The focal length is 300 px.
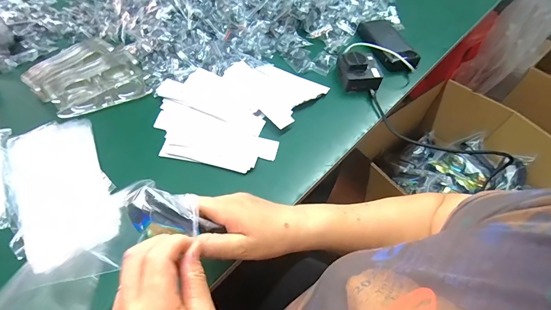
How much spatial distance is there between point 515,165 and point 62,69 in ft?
3.44

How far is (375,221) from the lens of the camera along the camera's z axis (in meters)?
0.36

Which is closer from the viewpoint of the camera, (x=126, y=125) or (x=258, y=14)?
(x=126, y=125)

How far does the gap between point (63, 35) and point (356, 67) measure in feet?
2.06

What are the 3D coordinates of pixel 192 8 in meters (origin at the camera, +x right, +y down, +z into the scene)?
(-0.174, -0.308, 0.641)

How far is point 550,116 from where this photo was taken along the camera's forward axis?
864 mm

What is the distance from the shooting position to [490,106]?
2.633 feet

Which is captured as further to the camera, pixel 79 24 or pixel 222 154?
pixel 79 24

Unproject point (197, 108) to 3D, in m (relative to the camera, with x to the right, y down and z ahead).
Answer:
(-0.136, -0.082, 0.534)

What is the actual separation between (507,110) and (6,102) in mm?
1120

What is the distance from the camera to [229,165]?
476mm

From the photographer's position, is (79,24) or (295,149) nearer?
(295,149)

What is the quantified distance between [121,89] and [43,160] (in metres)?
0.17

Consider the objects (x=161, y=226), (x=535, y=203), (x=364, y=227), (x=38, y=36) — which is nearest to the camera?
(x=535, y=203)

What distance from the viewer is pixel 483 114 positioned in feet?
2.71

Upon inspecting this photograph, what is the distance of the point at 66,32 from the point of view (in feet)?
2.19

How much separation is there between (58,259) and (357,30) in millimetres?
713

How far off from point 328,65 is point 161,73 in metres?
0.34

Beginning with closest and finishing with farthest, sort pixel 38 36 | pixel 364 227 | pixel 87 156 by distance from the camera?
pixel 364 227 < pixel 87 156 < pixel 38 36

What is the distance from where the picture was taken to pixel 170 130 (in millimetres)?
508

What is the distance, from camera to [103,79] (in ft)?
1.85

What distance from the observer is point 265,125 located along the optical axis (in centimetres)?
52.3

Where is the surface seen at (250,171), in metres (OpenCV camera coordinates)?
(-0.038, 0.026, 0.472)
